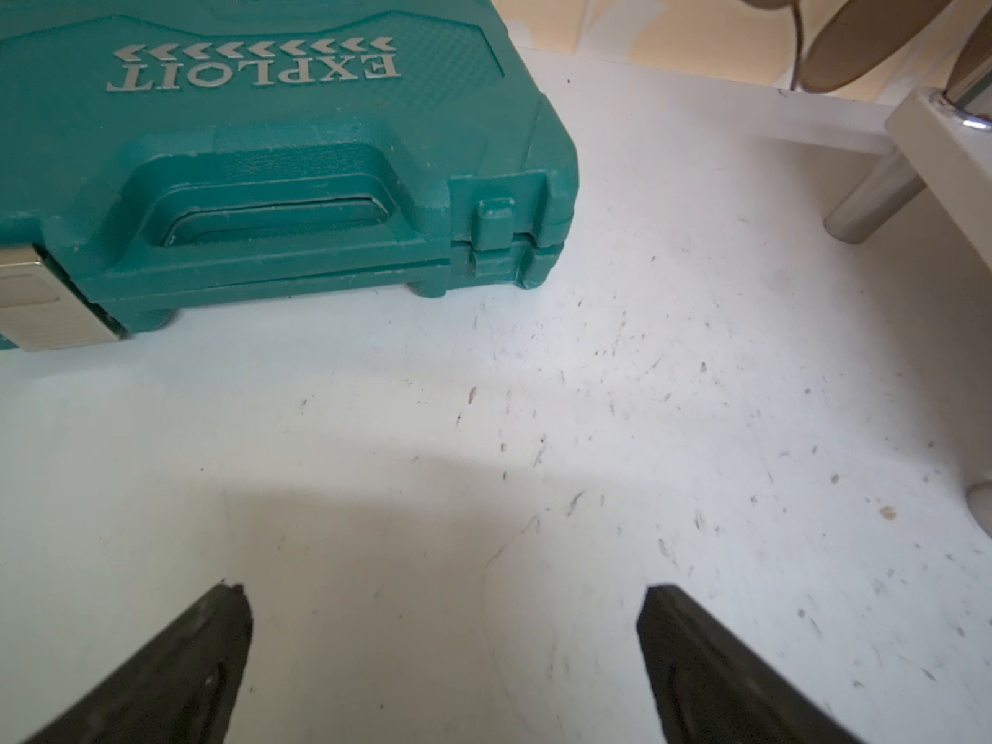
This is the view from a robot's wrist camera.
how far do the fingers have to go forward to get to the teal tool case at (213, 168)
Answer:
About 4.4 in
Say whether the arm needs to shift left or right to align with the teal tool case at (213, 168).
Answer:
Left
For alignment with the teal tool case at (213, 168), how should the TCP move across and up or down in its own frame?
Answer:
3.5 in to the left, 3.2 in up
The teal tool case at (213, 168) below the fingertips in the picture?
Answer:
No
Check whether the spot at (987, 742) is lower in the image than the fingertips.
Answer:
Yes
